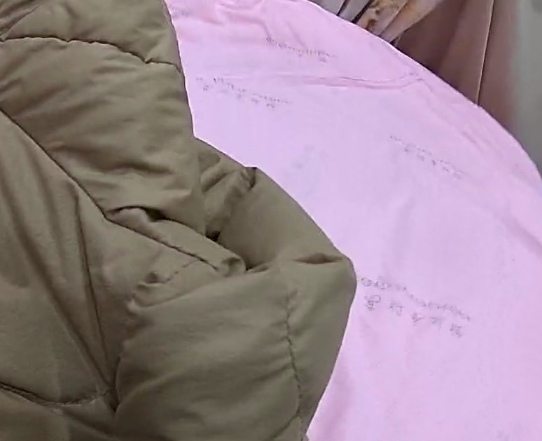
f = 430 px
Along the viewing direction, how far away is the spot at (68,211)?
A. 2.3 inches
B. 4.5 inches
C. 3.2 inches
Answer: B. 4.5 inches
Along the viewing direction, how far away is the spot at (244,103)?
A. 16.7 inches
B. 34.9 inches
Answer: A. 16.7 inches
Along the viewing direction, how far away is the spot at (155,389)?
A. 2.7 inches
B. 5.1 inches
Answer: A. 2.7 inches
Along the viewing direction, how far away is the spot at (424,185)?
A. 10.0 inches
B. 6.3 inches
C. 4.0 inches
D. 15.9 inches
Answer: D. 15.9 inches
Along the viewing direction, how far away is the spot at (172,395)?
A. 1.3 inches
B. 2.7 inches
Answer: B. 2.7 inches
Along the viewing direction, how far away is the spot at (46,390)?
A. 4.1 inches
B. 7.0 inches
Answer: A. 4.1 inches
